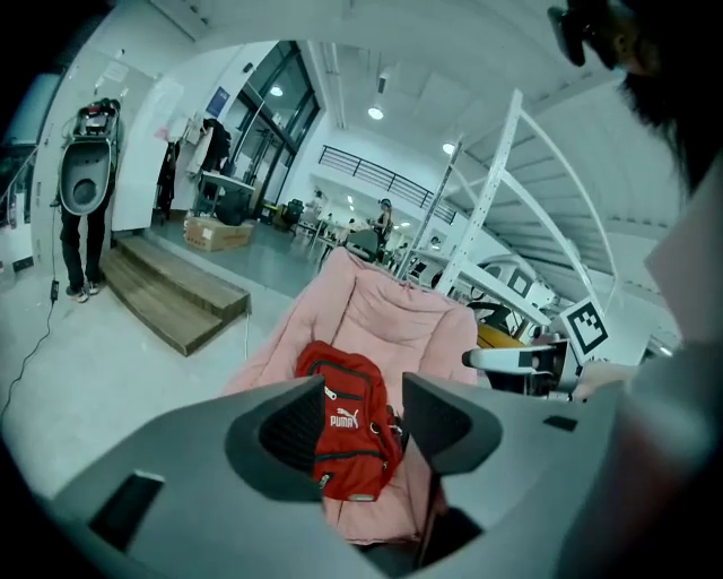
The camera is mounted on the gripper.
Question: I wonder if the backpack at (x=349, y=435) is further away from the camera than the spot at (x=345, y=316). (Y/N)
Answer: N.

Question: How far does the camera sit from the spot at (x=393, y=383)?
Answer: Approx. 55cm.

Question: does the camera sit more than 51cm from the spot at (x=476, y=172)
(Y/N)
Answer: Y.

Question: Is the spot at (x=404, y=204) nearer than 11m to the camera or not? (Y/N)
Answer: Y.

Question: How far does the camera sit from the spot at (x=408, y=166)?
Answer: Approx. 495cm.

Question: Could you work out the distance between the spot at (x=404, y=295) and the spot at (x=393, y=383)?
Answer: Approx. 31cm.

